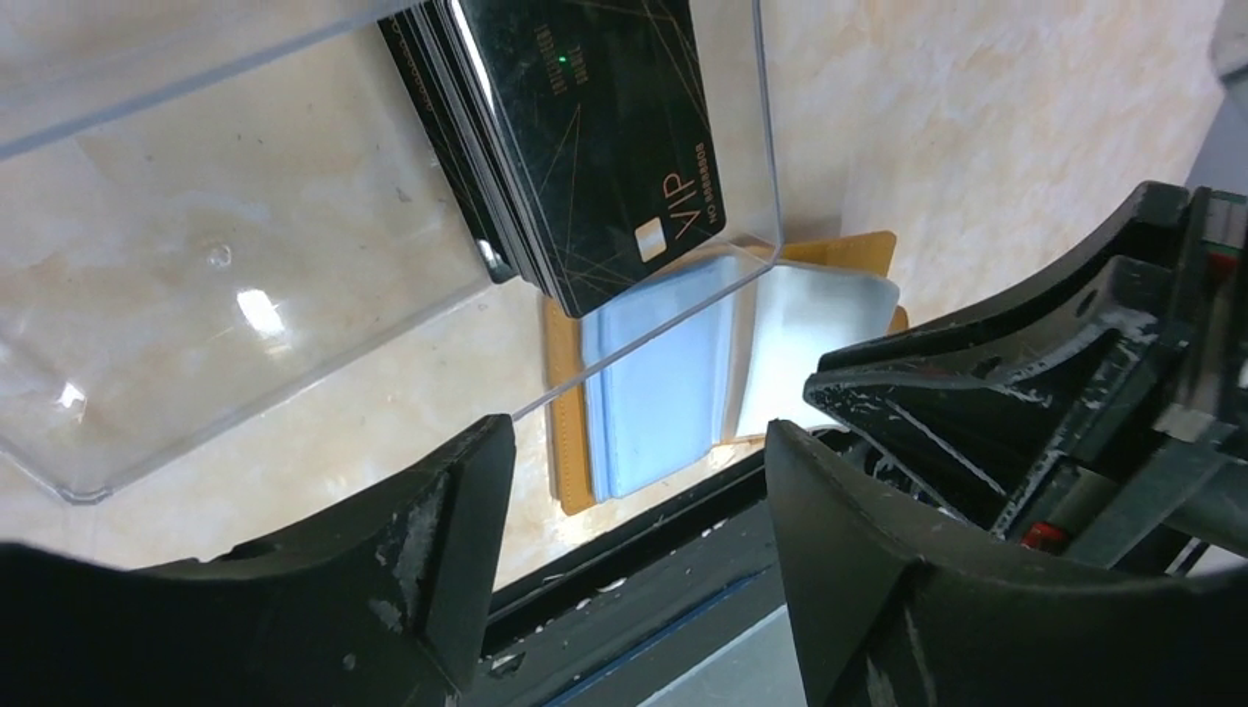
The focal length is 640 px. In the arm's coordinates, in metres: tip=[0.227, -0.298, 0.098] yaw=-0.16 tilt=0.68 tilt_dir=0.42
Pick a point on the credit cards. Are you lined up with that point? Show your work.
Credit cards: pixel (589, 148)
Where the gripper would land, going straight down: (492, 307)
Gap right in the picture ≈ 0.012 m
Gap up in the picture ≈ 0.058 m
Picture right, in the arm's axes = (cos(yaw), sin(yaw)) = (cos(-0.16), sin(-0.16)) = (0.987, -0.159)
Picture up, in the arm's axes = (-sin(yaw), cos(yaw)) = (0.159, 0.987)
Move = gap right × picture right + gap up × picture up = 0.012 × (0.987, -0.159) + 0.058 × (0.159, 0.987) = (0.021, 0.055) m
Target = tip + move = (0.227, -0.298) + (0.021, 0.055) = (0.248, -0.243) m
Distance to move = √(0.021² + 0.055²) = 0.059 m
Lined up (within 0.02 m)? 0.059 ≥ 0.02, so no
